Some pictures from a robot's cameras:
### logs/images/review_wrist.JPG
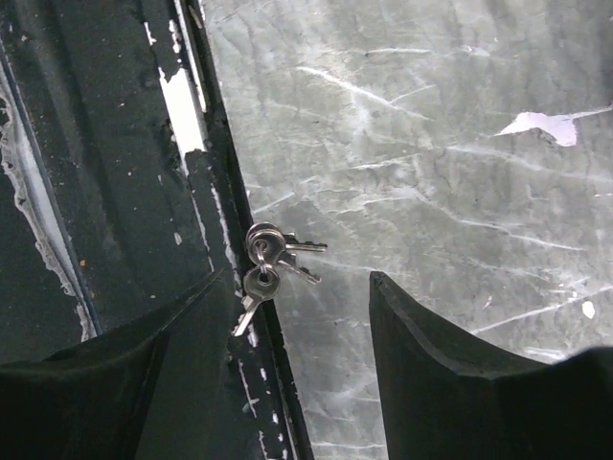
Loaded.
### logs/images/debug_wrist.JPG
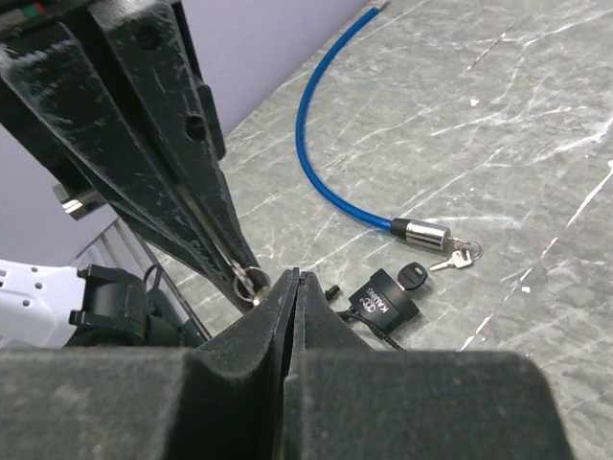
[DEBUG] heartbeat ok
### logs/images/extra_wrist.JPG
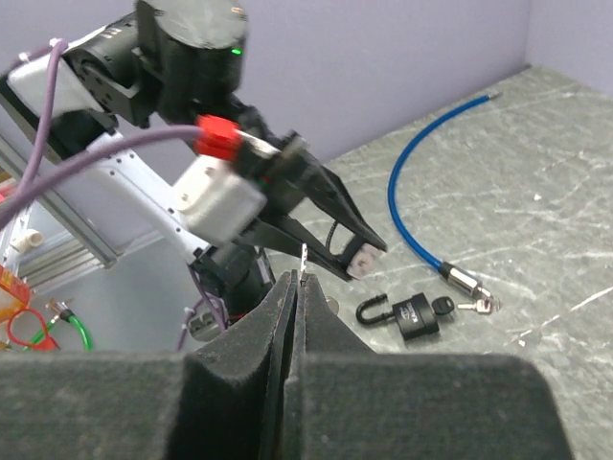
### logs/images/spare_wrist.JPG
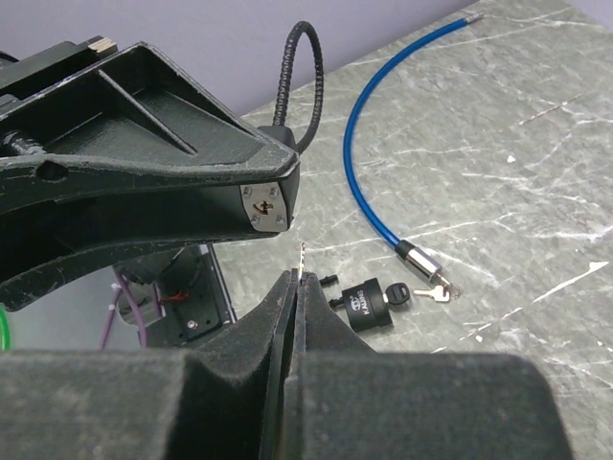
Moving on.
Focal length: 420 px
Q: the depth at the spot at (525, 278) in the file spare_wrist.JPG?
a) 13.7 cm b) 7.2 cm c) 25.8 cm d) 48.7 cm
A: d)
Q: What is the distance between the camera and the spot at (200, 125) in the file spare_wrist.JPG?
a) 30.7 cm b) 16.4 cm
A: b)
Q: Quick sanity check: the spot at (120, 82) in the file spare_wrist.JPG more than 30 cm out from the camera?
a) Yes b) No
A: b)
